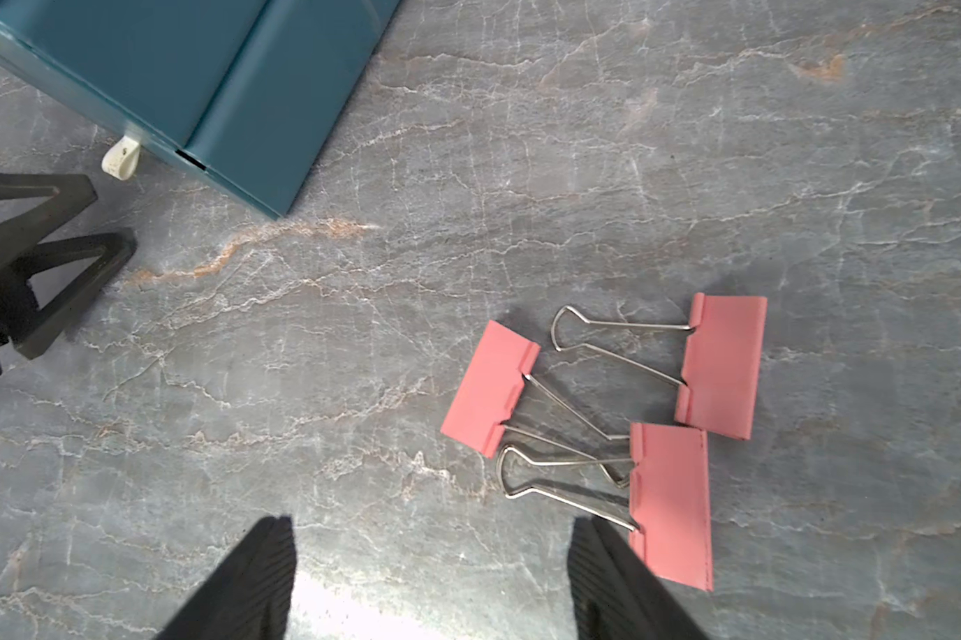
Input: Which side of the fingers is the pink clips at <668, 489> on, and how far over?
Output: Around 0.089 m right.
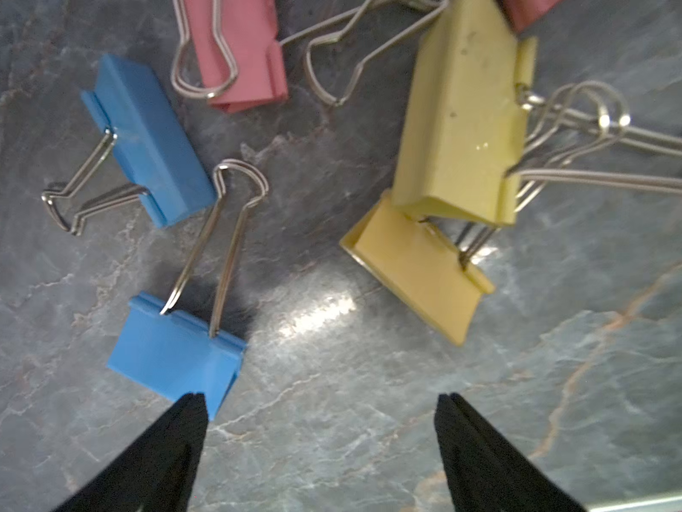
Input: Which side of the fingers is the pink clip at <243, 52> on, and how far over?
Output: Around 0.023 m left.
